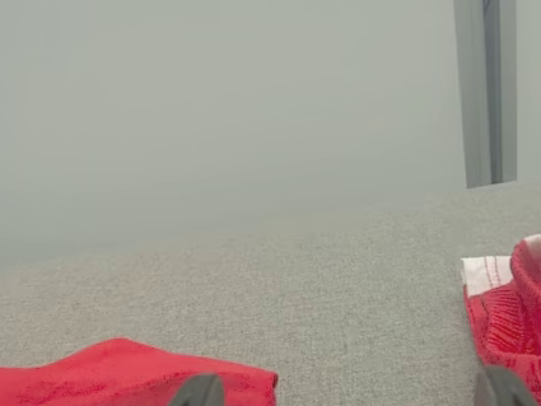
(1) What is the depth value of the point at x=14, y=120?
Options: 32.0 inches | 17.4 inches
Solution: 32.0 inches
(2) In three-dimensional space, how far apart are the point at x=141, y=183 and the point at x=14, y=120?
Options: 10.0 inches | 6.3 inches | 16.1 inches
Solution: 6.3 inches
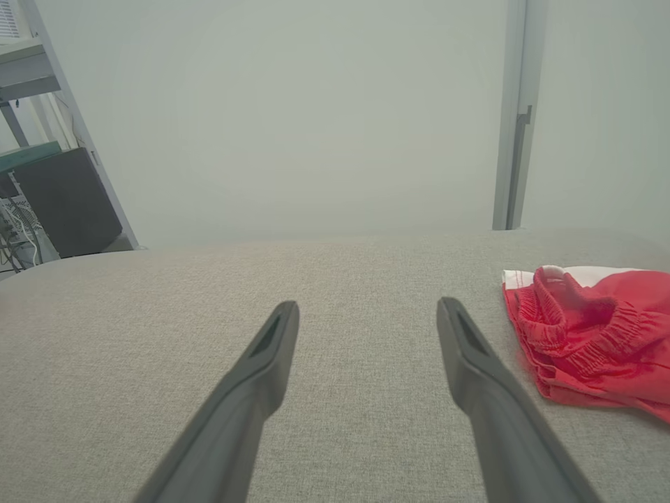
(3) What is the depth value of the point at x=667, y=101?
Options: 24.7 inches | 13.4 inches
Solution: 24.7 inches
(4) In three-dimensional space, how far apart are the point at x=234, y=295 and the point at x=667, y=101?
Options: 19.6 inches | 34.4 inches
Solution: 34.4 inches
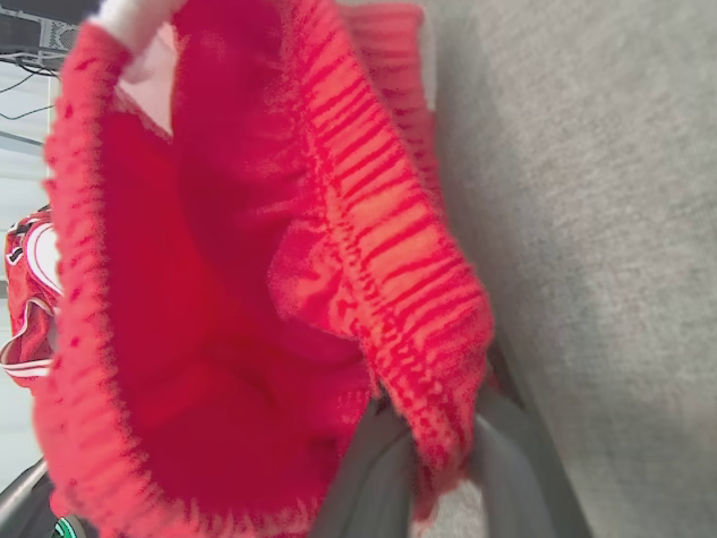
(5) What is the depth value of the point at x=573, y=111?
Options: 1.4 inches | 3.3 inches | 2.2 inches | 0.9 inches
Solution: 3.3 inches
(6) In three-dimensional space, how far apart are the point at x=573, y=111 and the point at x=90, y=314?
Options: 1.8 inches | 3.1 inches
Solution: 3.1 inches
